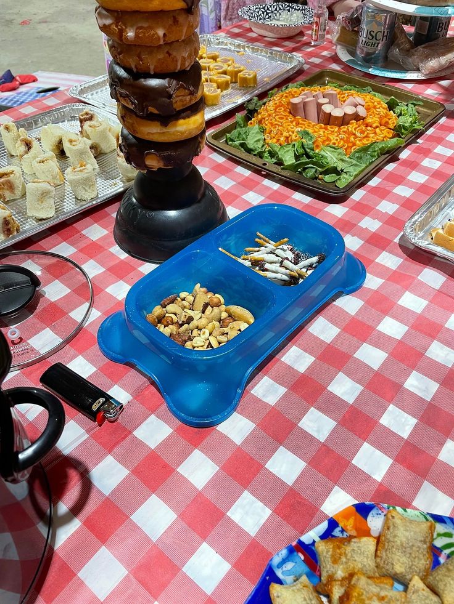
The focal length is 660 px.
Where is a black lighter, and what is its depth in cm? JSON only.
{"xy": [81, 394], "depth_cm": 58.9}
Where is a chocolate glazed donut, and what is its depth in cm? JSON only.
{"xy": [147, 26], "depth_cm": 57.2}
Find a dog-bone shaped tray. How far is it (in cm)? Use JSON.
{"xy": [238, 285], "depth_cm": 66.6}
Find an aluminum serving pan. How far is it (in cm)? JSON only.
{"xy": [232, 96], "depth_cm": 106.8}
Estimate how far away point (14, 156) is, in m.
0.903
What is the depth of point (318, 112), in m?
0.979
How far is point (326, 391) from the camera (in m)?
0.614
